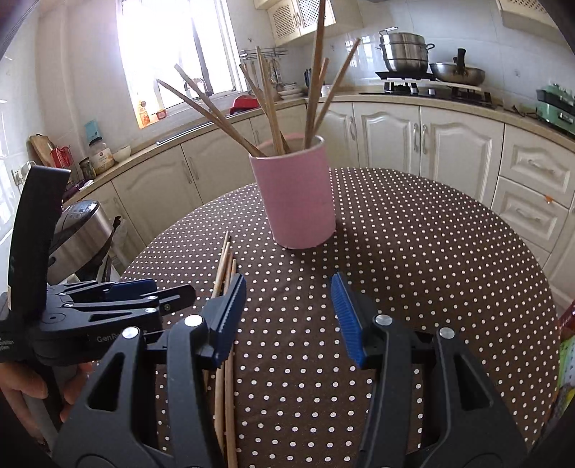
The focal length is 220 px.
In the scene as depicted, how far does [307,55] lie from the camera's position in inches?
66.60

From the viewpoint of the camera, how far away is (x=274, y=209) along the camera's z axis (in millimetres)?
233

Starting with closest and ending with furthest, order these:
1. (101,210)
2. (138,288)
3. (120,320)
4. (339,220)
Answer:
1. (120,320)
2. (138,288)
3. (339,220)
4. (101,210)

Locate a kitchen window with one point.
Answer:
[173, 54]

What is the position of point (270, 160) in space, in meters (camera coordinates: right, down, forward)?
(-0.017, -0.056, 0.196)

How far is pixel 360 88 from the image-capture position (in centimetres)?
153.6

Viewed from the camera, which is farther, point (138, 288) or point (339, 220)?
point (339, 220)

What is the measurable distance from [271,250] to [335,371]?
0.518 feet

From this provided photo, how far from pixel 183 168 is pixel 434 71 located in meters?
1.43

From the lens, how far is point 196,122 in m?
1.50

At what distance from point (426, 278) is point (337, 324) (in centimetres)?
9.5

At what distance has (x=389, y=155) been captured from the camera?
1054 millimetres

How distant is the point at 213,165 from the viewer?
1169mm

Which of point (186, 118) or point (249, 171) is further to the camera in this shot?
point (186, 118)

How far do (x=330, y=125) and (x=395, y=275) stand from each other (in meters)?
1.30

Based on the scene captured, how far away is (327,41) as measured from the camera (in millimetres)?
1471

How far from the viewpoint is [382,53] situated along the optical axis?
0.91 meters

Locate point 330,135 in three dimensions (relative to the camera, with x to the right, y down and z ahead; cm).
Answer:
(26.8, -56.1, 135.0)
